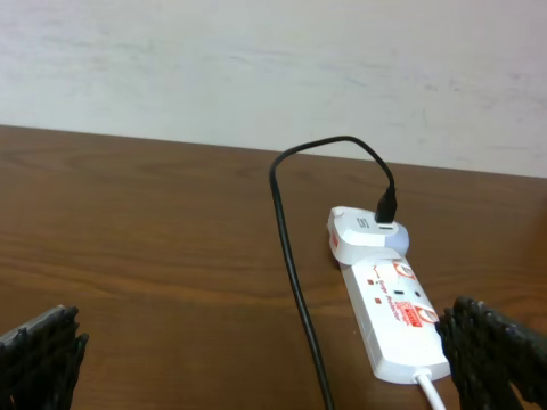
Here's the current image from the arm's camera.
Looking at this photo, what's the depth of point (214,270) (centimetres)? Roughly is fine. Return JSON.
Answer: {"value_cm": 35}
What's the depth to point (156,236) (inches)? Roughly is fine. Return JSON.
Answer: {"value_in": 15}
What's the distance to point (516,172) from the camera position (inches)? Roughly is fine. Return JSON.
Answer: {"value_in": 27}
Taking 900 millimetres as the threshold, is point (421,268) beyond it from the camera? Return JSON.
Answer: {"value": false}
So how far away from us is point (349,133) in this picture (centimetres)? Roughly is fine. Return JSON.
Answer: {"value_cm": 63}
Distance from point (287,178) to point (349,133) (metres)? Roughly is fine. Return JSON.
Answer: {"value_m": 0.16}
